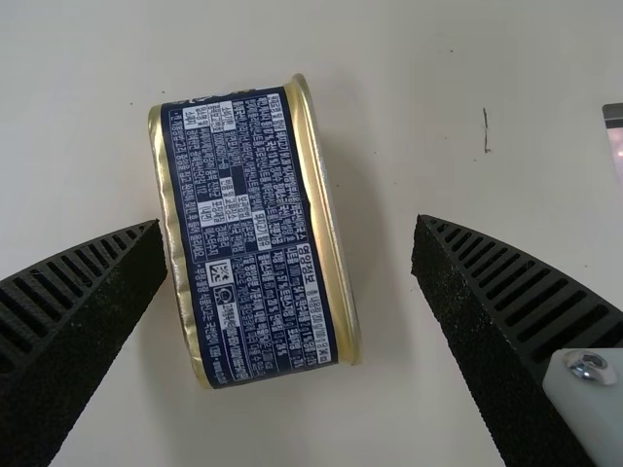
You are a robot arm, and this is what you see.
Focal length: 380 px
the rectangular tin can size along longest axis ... 88 millimeters
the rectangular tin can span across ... 50 millimeters
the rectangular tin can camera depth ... 113 millimeters
